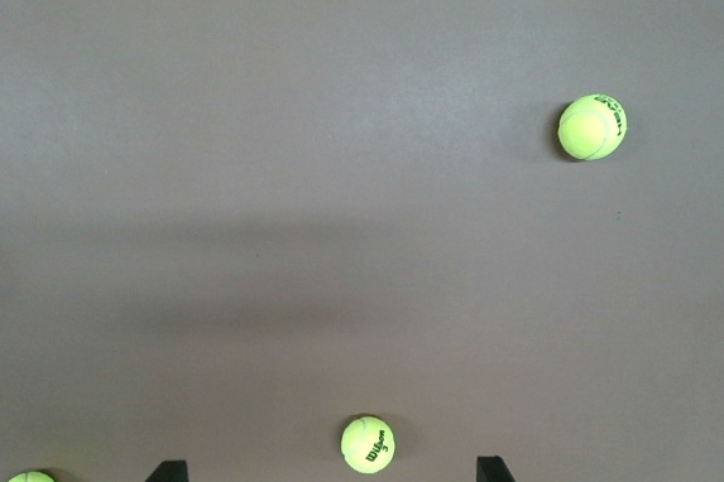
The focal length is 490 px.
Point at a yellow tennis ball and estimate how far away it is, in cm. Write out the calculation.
Position in the image: (594, 120)
Endpoints: (592, 95), (592, 159)
Apparent size = 159 − 95 = 64 px
Real size ≈ 6.5 cm
Distance = focal length × real size ÷ apparent size = 490 × 6.5 ÷ 64 = 49.8 cm
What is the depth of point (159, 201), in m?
0.578
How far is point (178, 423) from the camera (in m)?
0.655
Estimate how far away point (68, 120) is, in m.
0.554
